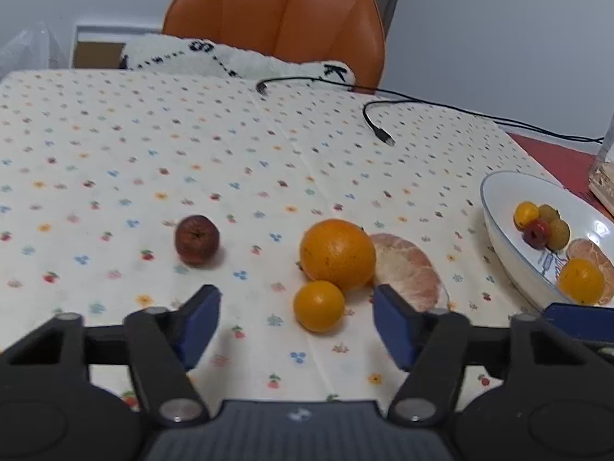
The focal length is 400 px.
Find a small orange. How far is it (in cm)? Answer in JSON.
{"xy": [318, 305], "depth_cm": 18.5}
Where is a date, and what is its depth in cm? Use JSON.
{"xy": [196, 239], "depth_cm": 20.5}
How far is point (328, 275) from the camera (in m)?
0.200
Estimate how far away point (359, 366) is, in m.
0.182
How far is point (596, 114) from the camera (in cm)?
81.8
